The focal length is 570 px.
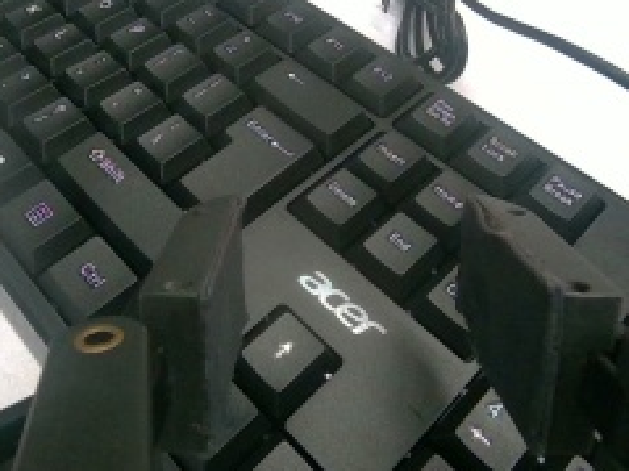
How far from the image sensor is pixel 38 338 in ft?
0.46

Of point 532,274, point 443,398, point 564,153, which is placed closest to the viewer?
point 532,274

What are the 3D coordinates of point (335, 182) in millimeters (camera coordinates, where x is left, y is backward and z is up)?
(-5, -145, 13)

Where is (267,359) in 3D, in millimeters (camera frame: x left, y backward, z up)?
(10, -120, -26)

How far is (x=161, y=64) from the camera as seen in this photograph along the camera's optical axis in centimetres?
16.7

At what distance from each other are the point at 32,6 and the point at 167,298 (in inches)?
6.14

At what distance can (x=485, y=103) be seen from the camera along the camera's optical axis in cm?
19.5

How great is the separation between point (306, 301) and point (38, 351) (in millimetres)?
66

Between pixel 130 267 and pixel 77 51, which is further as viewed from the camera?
pixel 77 51

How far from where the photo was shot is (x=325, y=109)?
0.519ft

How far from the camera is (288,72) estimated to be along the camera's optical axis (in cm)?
16.6

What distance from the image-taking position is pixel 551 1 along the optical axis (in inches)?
9.24

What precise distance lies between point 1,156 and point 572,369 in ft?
0.47

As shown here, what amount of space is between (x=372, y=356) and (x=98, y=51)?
0.12 metres

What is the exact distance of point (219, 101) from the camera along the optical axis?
158 mm

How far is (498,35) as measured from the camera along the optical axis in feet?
0.71

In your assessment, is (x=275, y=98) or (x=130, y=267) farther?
(x=275, y=98)
